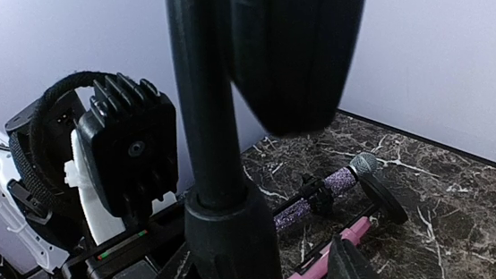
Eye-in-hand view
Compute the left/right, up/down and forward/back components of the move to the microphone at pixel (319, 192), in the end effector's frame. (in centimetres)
Shift 8.1 centimeters to the right, 23.9 centimeters down and 28.6 centimeters forward.

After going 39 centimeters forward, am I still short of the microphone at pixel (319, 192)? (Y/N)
N

